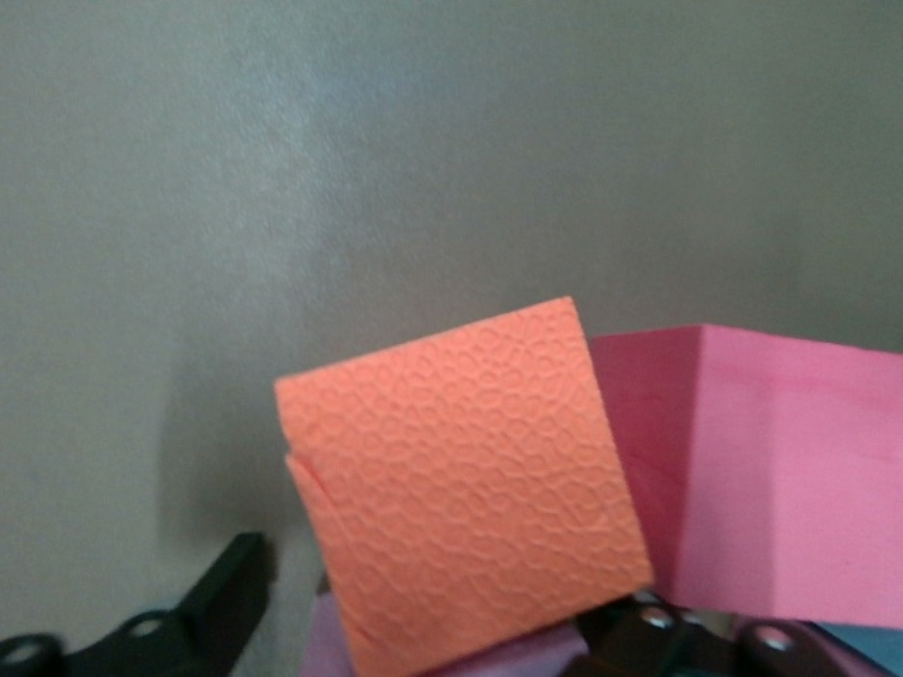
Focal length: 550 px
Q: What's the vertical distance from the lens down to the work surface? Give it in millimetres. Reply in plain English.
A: It's 161 mm up.
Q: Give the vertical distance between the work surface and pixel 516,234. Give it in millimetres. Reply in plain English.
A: It's 0 mm up.
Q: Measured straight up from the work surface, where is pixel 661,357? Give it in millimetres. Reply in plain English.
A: Its height is 44 mm.
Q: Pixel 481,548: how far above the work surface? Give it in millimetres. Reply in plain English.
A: It's 64 mm up.
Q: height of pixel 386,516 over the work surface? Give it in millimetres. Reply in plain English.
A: It's 63 mm up.
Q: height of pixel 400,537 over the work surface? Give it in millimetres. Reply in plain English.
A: Its height is 64 mm.
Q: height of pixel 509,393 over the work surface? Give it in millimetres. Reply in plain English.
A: Its height is 62 mm.
